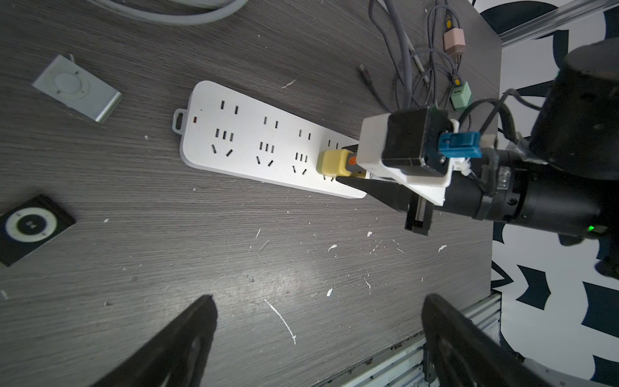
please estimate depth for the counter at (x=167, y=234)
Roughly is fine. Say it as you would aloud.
twenty centimetres
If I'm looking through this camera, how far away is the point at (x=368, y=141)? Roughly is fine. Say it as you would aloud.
fourteen centimetres
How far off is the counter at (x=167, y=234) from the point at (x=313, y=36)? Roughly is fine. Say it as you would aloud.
twenty-eight centimetres
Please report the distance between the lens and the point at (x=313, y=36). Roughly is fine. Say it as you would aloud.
twenty-eight centimetres
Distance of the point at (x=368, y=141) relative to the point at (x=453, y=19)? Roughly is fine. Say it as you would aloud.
fifty-four centimetres
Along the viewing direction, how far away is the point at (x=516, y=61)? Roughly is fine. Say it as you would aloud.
sixty-six centimetres
